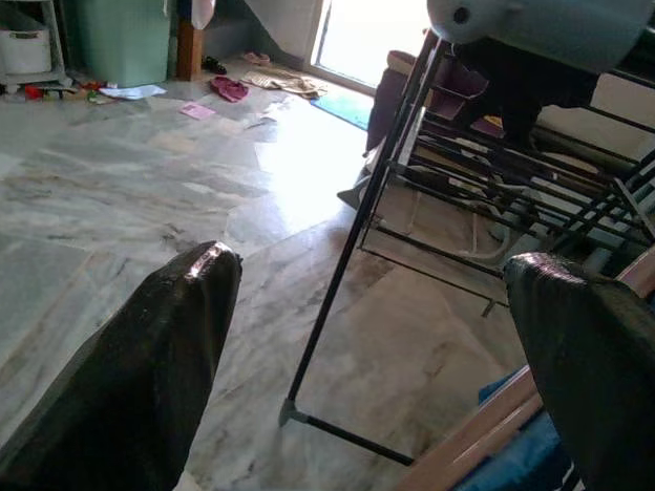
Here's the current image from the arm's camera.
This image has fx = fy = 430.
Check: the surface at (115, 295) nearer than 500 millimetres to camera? No
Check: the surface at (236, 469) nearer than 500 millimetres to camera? No
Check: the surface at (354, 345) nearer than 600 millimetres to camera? No
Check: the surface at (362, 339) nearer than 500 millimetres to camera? No
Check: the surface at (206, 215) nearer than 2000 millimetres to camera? Yes
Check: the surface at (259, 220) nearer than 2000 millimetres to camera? Yes
